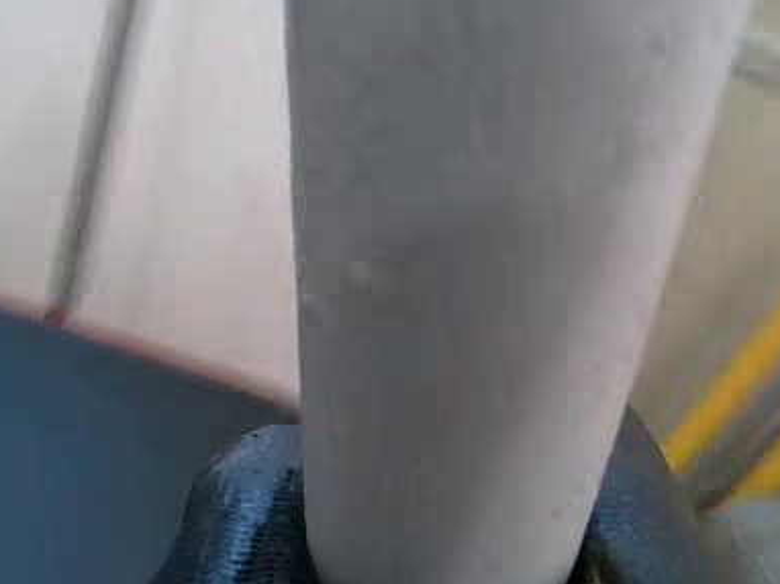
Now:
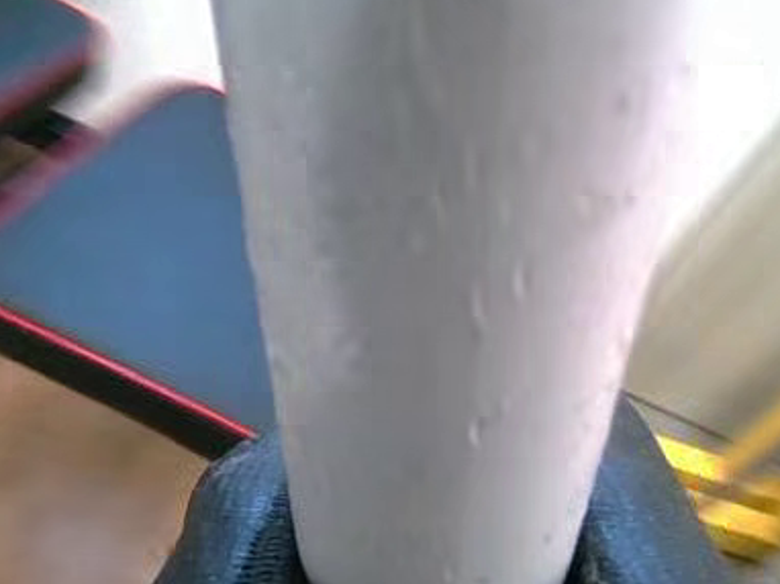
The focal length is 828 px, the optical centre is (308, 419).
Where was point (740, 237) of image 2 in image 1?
hidden
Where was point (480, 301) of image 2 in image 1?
moved
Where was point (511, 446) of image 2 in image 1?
moved
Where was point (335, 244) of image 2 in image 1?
moved
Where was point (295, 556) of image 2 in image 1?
on the gripper
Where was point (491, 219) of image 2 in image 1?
moved
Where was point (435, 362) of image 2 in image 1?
moved
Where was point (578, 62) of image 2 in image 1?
on the gripper
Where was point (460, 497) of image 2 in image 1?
moved
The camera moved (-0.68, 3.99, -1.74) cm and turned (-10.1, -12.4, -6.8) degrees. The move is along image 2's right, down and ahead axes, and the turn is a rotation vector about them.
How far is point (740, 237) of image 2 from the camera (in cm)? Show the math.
Same point in image 1: hidden, so can't triangulate
Depth: about 84.9 cm
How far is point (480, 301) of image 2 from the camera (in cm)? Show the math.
Same point in image 1: it moved, so can't triangulate
Depth: about 5.8 cm
